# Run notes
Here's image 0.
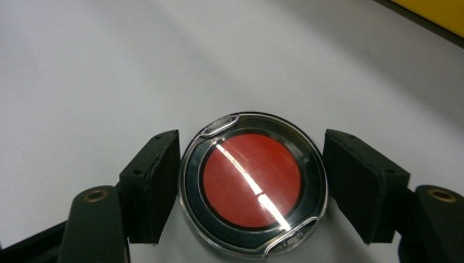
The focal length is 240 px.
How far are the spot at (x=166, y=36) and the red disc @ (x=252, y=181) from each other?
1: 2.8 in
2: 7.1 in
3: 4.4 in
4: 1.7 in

3

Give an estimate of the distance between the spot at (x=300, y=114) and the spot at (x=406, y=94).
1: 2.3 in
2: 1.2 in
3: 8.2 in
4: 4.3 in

1

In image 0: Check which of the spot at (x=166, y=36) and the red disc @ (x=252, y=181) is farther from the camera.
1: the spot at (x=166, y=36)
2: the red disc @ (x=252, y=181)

1

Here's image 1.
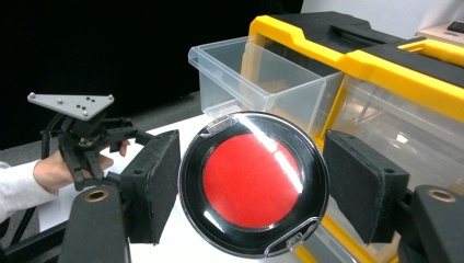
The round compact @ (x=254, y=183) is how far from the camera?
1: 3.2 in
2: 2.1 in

1

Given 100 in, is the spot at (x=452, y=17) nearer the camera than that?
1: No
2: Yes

2

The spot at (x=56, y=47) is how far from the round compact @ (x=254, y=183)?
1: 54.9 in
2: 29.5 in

1

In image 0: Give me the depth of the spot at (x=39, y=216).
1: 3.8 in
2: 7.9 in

1

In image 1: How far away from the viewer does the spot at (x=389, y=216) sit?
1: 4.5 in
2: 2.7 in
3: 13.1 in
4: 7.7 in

2

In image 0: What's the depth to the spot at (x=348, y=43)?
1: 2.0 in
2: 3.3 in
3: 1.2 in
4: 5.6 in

4

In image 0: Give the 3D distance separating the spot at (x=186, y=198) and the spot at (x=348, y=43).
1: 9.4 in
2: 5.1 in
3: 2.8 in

2

